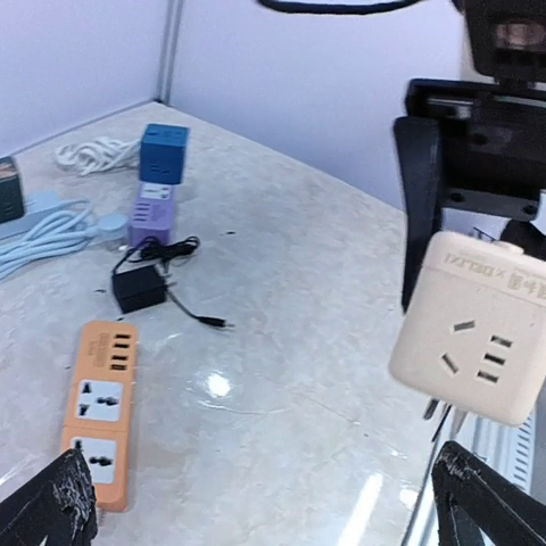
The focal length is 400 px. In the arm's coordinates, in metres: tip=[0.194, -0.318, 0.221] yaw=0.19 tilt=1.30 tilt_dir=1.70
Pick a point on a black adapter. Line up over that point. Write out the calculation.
Black adapter: pixel (139, 289)
Going straight down, the gripper lands: below the picture
Offset right in the picture ≈ -0.076 m
Offset up in the picture ≈ 0.240 m
Picture right, in the arm's axes = (cos(yaw), sin(yaw)) = (cos(0.19), sin(0.19)) = (0.982, 0.189)
Picture up, in the arm's axes = (-sin(yaw), cos(yaw)) = (-0.189, 0.982)
Move = offset right × picture right + offset up × picture up = -0.076 × (0.982, 0.189) + 0.240 × (-0.189, 0.982) = (-0.120, 0.221) m
Goal = tip + move = (0.194, -0.318) + (-0.120, 0.221) = (0.074, -0.097) m
Length of the move = √((-0.120)² + 0.221²) = 0.251 m
Lined up before the move (within 0.02 m)? 0.251 ≥ 0.02, so no
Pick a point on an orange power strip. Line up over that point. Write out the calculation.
Orange power strip: pixel (97, 427)
Going straight down, the gripper lands: below the picture
Offset right in the picture ≈ -0.082 m
Offset up in the picture ≈ 0.088 m
Picture right, in the arm's axes = (cos(yaw), sin(yaw)) = (cos(0.19), sin(0.19)) = (0.982, 0.189)
Picture up, in the arm's axes = (-sin(yaw), cos(yaw)) = (-0.189, 0.982)
Move = offset right × picture right + offset up × picture up = -0.082 × (0.982, 0.189) + 0.088 × (-0.189, 0.982) = (-0.097, 0.071) m
Goal = tip + move = (0.194, -0.318) + (-0.097, 0.071) = (0.097, -0.247) m
Length of the move = √((-0.097)² + 0.071²) = 0.120 m
Lined up before the move (within 0.02 m)? 0.120 ≥ 0.02, so no
